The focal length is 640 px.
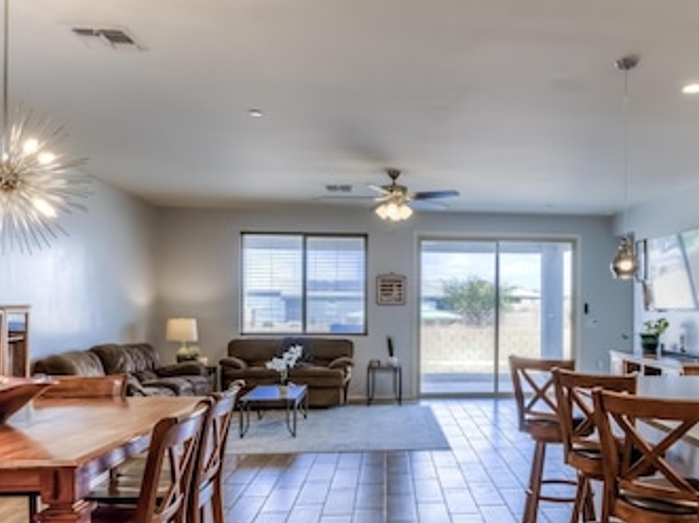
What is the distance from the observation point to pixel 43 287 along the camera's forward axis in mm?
6607

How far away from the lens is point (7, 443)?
2.27 metres

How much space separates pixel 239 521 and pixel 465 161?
358cm

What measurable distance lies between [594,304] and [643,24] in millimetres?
6654

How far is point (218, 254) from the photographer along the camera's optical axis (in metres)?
9.56

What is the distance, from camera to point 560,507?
12.9 ft

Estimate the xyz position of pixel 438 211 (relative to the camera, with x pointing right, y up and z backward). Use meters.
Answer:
(1.29, 0.69, -9.12)

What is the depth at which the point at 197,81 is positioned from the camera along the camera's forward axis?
163 inches

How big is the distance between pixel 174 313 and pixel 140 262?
2.90 ft

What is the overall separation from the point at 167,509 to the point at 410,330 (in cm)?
704

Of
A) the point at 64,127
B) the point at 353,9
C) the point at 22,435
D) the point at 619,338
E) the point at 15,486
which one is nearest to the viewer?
the point at 15,486

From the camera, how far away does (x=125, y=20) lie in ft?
10.9

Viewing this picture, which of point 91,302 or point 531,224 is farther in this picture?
point 531,224

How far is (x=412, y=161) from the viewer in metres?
6.01

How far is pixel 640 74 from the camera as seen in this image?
138 inches

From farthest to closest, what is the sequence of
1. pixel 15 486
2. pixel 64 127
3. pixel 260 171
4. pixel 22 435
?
pixel 260 171 → pixel 64 127 → pixel 22 435 → pixel 15 486

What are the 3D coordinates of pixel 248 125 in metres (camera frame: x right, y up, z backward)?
(-0.70, 0.99, -5.11)

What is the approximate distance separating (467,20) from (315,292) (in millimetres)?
6733

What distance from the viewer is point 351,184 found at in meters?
7.34

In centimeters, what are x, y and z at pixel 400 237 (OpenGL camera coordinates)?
(77, 33, -929)

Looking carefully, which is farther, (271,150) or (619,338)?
(619,338)

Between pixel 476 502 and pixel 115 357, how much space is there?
464cm

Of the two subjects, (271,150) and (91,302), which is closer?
(271,150)
